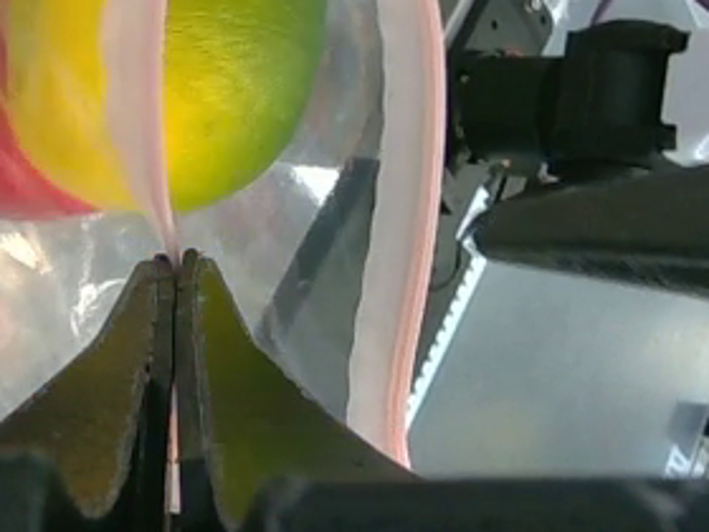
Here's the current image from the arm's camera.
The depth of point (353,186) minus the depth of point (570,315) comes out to -20 cm.
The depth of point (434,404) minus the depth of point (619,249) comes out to 49 cm.
